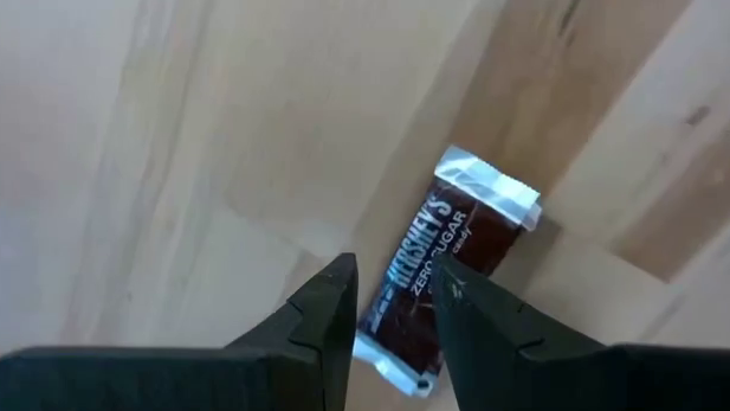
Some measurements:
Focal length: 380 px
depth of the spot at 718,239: 4.3 inches
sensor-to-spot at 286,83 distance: 4.6 inches
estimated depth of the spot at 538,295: 4.9 inches
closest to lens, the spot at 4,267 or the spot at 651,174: The spot at 651,174
